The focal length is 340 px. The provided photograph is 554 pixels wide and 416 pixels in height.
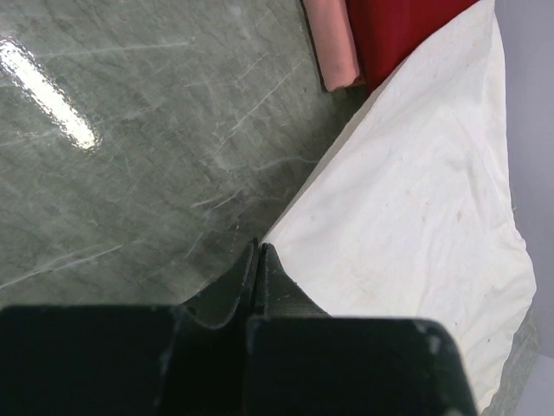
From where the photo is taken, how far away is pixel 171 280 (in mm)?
222

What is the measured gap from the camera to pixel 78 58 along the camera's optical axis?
17.5 cm

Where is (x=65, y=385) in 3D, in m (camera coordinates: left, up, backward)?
(0.018, -0.015, -0.029)

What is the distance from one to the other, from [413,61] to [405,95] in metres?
0.04

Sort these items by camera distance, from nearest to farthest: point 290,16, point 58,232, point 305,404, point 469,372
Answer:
1. point 305,404
2. point 58,232
3. point 290,16
4. point 469,372

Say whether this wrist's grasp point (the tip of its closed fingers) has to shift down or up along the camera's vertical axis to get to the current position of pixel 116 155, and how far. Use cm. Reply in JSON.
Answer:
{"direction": "up", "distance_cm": 4.9}

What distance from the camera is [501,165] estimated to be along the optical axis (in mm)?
489

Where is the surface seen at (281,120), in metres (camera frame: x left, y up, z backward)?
(-0.005, 0.068, -0.260)

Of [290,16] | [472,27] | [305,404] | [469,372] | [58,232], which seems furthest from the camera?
[469,372]

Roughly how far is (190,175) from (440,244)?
0.34 m

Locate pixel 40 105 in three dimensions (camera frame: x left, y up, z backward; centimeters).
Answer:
(11.8, 5.3, -16.8)

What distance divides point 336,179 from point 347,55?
0.09 metres

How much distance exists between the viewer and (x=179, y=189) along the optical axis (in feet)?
0.71

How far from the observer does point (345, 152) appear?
0.861 ft

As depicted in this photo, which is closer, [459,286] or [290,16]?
[290,16]

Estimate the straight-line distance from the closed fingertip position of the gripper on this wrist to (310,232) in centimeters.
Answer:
12.4

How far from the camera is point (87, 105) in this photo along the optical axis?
181mm

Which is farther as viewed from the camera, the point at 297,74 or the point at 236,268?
the point at 297,74

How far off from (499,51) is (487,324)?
1.375ft

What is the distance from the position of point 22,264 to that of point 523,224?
737mm

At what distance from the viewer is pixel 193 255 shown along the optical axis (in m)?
0.23

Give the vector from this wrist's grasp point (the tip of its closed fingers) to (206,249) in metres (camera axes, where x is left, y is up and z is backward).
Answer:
(0.042, -0.009, -0.086)

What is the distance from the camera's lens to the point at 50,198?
17.6cm

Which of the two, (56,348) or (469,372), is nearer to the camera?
(56,348)

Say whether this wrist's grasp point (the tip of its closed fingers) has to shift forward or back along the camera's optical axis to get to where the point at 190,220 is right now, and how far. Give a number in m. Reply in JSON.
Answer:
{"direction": "forward", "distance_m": 0.075}

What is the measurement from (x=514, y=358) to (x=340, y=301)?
647 mm

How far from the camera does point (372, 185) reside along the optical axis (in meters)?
0.32
